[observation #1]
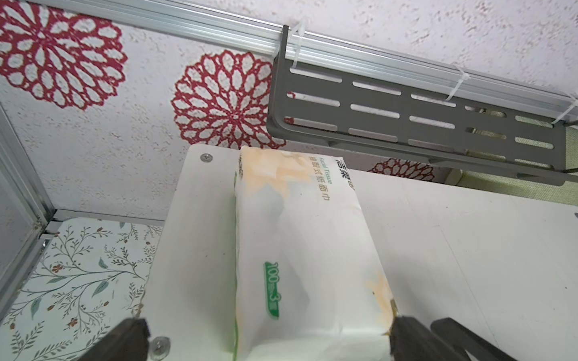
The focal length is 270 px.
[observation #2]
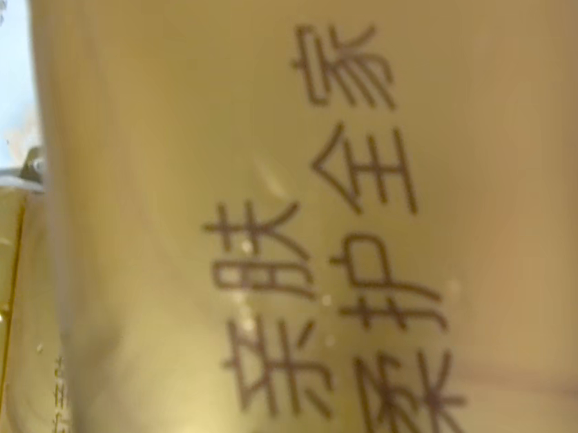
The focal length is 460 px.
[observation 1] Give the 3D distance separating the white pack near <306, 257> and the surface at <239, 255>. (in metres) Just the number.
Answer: 0.039
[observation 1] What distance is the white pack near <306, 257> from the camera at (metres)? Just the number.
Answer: 0.152
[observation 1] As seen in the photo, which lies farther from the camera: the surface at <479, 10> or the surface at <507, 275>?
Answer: surface at <479, 10>
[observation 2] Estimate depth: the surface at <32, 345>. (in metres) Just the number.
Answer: 0.226
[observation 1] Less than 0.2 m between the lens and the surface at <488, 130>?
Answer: no
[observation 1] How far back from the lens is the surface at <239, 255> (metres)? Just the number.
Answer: 0.159
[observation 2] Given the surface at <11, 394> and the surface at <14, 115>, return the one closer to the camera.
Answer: surface at <11, 394>
